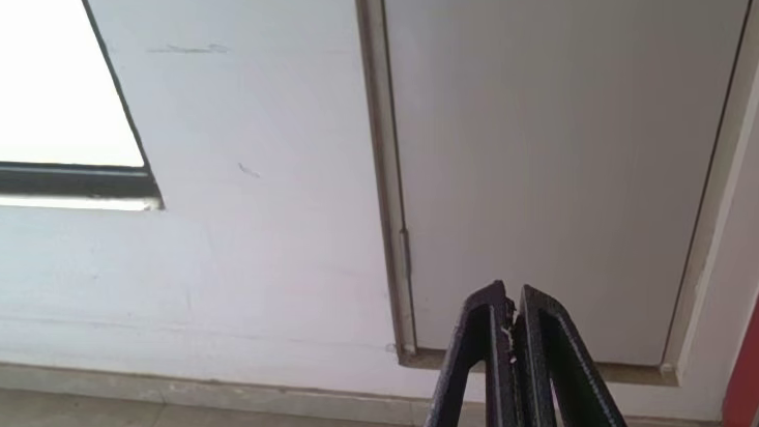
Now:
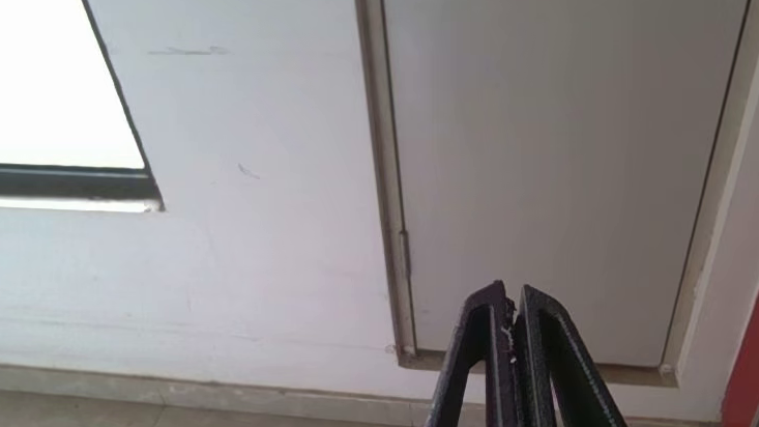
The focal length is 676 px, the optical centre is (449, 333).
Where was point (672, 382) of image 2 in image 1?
[673, 381]
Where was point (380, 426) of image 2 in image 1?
[380, 425]
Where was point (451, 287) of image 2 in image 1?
[451, 286]
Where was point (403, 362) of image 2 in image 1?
[403, 360]
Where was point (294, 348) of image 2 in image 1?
[294, 347]
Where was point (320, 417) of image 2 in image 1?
[320, 415]
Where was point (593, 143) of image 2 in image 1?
[594, 142]
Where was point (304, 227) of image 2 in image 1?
[305, 226]
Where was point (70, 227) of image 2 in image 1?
[70, 225]
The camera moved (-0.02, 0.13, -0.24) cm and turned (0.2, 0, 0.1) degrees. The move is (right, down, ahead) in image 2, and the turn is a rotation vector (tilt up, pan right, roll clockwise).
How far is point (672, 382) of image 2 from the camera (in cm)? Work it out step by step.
Match in image 1: (673, 381)
Lens distortion: small
Without the rotation = (673, 381) rotated by (-0.2, 0, -0.1) degrees = (673, 383)
Shift in x = 673 − 672 = 1 px, too small to triangulate
Estimated depth ≈ 134.7 cm
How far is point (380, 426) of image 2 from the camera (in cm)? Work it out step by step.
Match in image 1: (380, 425)
Lens distortion: small
Without the rotation = (380, 425) rotated by (-0.2, 0, -0.1) degrees = (380, 428)
Shift in y = 428 − 426 = 2 px, too small to triangulate
Estimated depth ≈ 152.0 cm
